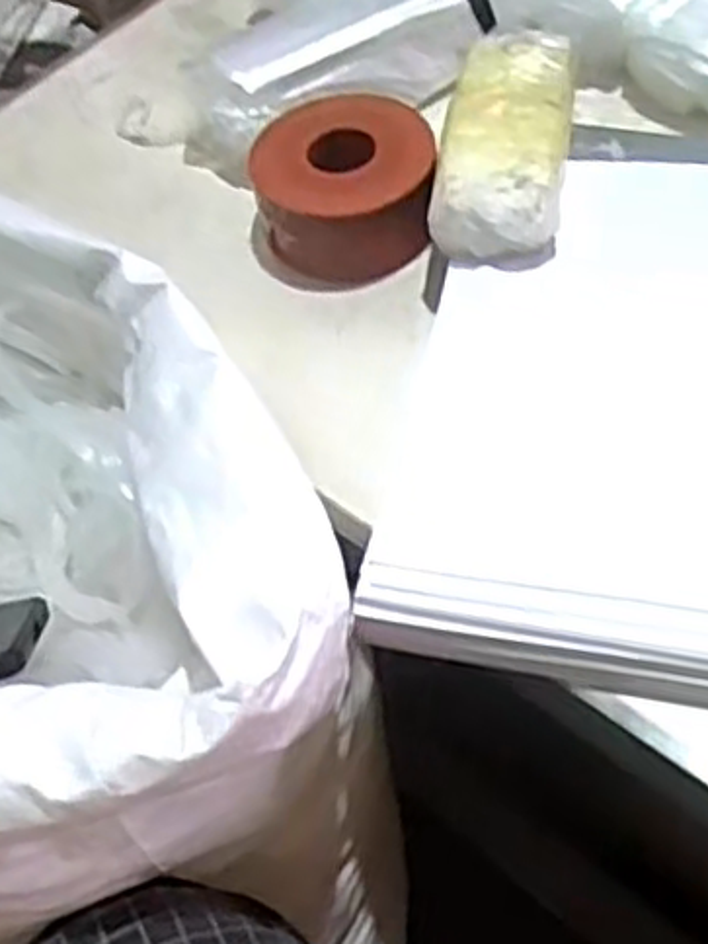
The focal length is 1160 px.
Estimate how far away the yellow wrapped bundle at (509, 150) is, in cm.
60.0
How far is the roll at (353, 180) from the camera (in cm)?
62.0
